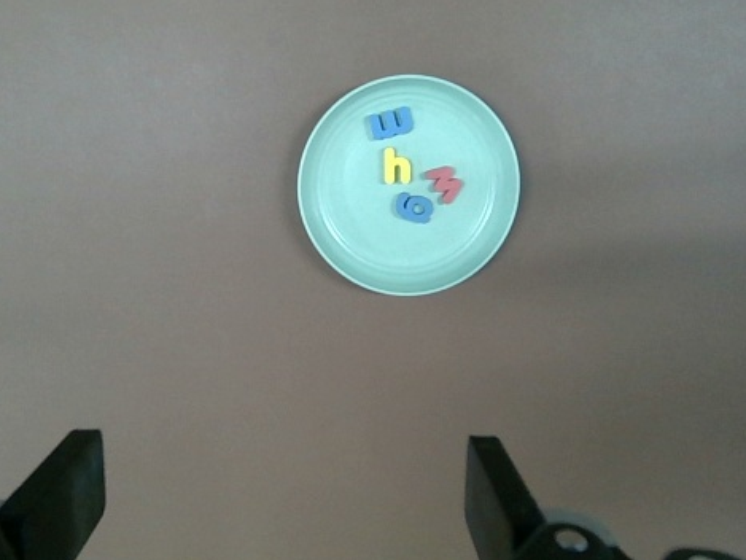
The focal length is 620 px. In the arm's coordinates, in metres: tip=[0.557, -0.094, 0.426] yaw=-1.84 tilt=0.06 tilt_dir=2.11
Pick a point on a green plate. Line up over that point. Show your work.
Green plate: pixel (352, 226)
Going straight down, the gripper lands at: (333, 239)
Offset right in the picture ≈ 0.018 m
Offset up in the picture ≈ 0.010 m
Picture right, in the arm's axes = (cos(yaw), sin(yaw)) = (cos(-1.84), sin(-1.84)) = (-0.266, -0.964)
Picture up, in the arm's axes = (-sin(yaw), cos(yaw)) = (0.964, -0.266)
Move = offset right × picture right + offset up × picture up = 0.018 × (-0.266, -0.964) + 0.010 × (0.964, -0.266) = (0.005, -0.020) m
Goal = tip + move = (0.557, -0.094) + (0.005, -0.020) = (0.562, -0.114) m
Length of the move = √(0.005² + (-0.020)²) = 0.021 m
Already lined up (within 0.02 m)? 0.021 ≥ 0.02, so no
